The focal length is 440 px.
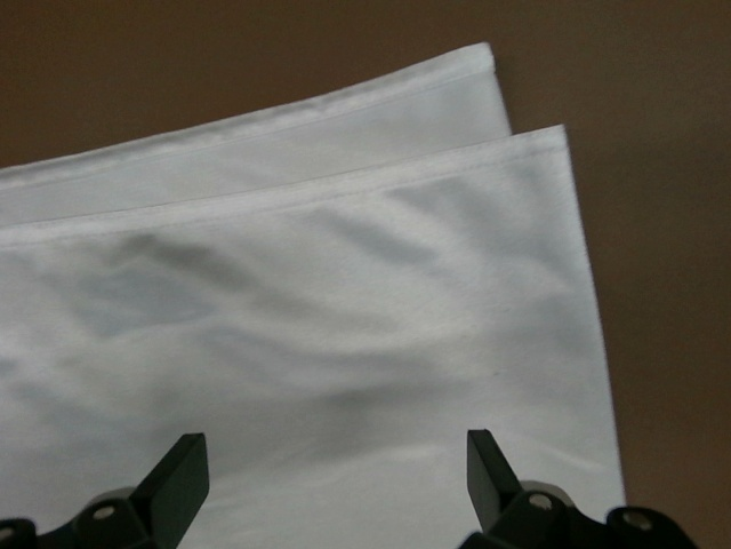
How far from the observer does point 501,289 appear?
20.9cm

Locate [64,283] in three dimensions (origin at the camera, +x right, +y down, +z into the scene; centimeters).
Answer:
(-14.1, 0.3, 20.3)

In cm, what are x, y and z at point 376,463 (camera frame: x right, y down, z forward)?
(0.4, 9.2, 21.6)

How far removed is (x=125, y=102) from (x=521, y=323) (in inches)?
8.24

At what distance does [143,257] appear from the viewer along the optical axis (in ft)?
0.67

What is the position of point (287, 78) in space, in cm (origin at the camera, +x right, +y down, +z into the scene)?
(-3.7, -9.0, 19.9)

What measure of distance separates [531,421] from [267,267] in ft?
0.48

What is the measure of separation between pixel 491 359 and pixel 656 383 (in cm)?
8.5

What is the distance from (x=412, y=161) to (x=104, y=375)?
0.18 m

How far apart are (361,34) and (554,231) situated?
12.6 centimetres

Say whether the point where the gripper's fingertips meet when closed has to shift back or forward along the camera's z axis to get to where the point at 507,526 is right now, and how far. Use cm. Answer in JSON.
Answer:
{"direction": "back", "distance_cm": 6.9}

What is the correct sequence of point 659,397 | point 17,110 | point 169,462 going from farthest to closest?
point 659,397 → point 17,110 → point 169,462

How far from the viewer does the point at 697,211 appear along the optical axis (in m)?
0.21

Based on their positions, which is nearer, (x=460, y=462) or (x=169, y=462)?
(x=169, y=462)

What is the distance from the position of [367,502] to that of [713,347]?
188 millimetres

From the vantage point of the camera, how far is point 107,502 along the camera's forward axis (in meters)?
0.10

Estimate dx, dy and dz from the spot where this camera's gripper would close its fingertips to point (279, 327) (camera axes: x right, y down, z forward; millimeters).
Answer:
(-31, -36, 44)

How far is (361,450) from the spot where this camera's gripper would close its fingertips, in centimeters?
5.8

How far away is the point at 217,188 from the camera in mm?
201

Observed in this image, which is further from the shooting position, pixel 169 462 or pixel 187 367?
pixel 187 367

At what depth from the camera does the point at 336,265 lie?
0.675 ft

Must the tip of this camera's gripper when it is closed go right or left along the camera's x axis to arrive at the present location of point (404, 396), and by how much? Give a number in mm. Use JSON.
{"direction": "right", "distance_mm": 29}

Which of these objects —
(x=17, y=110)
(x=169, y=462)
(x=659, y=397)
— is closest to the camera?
(x=169, y=462)

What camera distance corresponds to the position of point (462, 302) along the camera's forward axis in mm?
209

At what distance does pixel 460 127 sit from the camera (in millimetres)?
199

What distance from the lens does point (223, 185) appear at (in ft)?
0.66
